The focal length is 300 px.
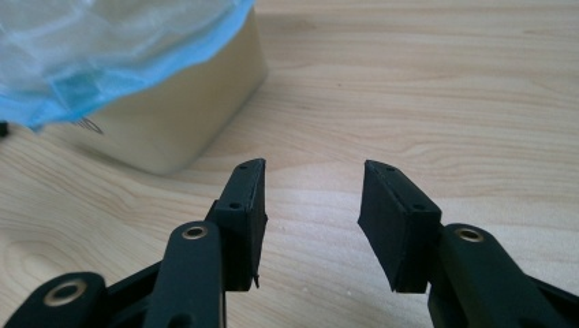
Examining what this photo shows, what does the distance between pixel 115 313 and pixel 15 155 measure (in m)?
0.295

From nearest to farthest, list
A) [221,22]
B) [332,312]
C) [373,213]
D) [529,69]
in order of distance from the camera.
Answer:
[373,213] < [332,312] < [221,22] < [529,69]

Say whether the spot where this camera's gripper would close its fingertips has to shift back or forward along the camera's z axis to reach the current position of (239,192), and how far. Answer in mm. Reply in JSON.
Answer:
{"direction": "back", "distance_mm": 32}

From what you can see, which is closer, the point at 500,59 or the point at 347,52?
the point at 500,59

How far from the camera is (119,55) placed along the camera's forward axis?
12.6 cm

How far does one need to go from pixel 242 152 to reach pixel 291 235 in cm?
7.4

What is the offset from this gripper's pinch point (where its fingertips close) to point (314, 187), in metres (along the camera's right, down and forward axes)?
(0.006, 0.008, 0.063)

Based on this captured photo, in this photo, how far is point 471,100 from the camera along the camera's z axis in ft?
0.634

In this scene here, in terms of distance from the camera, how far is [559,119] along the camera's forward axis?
170 mm

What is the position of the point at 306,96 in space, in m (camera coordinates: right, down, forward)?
(0.014, -0.052, 0.231)

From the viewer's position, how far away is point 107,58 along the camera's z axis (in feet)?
0.400

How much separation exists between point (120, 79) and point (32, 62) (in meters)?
0.028

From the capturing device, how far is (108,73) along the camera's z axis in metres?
0.123

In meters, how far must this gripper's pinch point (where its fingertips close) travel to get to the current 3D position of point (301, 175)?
0.071

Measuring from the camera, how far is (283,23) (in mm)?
316

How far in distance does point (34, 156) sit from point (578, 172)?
384 millimetres

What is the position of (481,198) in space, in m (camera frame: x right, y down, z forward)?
(0.098, 0.018, 0.150)

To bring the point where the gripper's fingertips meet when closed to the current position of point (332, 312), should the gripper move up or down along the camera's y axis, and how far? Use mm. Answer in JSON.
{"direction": "down", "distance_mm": 60}

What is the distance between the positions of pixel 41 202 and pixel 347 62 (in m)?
0.260

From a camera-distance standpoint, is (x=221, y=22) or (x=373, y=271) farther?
(x=221, y=22)

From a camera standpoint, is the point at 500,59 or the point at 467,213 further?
the point at 500,59

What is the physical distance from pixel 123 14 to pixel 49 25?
0.093 ft

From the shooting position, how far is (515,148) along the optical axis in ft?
0.539

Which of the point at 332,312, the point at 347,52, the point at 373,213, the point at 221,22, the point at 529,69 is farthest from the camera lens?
the point at 347,52

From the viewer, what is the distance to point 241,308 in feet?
0.463

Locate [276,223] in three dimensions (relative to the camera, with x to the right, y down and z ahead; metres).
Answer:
(-0.007, 0.033, 0.166)

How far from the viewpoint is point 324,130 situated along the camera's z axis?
204 millimetres
